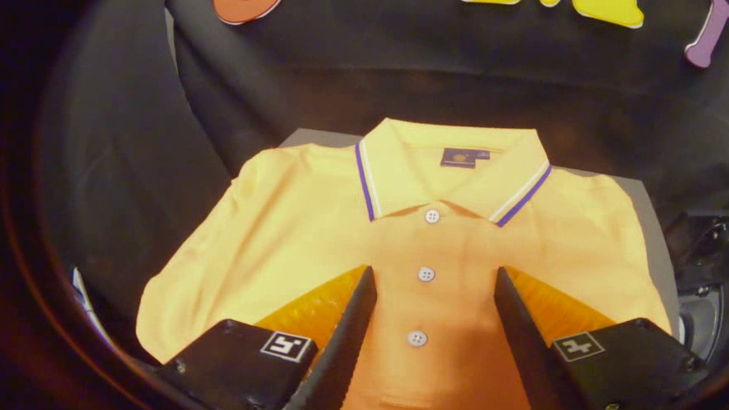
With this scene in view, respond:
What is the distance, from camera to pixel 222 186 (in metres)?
0.851

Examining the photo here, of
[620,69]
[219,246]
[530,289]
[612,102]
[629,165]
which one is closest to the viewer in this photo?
[530,289]

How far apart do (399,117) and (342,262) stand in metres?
0.483

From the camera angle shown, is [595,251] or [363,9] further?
[363,9]

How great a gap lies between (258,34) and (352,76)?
0.287 m

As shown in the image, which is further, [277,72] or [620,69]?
[277,72]

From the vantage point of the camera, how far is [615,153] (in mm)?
440

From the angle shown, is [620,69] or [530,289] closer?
[530,289]

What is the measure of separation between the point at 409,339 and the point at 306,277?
74mm

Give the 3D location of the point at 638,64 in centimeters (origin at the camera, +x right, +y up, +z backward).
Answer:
(50.8, 30.5, -23.7)

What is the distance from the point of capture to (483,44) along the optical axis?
0.354m

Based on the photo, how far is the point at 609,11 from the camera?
17.9 centimetres

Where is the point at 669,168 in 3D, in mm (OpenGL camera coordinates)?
(841, 80, -377)

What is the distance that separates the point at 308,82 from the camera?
562mm

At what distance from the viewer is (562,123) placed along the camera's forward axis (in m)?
0.436

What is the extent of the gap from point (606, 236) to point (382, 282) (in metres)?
0.149

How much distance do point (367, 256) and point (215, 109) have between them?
0.814 m

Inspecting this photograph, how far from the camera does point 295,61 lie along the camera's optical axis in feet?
1.711

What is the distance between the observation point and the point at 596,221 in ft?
0.436

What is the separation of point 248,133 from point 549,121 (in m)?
0.841

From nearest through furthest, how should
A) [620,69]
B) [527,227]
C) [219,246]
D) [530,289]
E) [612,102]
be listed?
[530,289] → [527,227] → [219,246] → [620,69] → [612,102]

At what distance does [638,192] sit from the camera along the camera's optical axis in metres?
0.133

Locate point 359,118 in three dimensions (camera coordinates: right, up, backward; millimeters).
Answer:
(-20, 228, -605)
